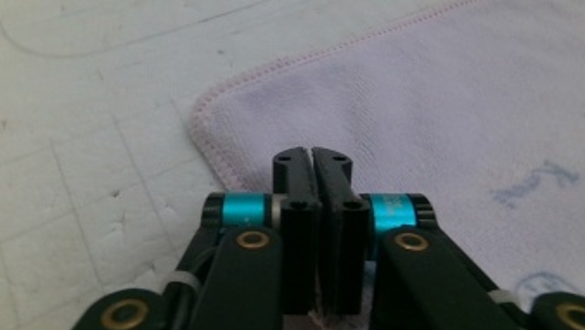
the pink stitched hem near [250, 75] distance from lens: 135 mm
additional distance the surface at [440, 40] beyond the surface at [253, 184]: 64 mm
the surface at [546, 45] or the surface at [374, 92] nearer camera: The surface at [374, 92]
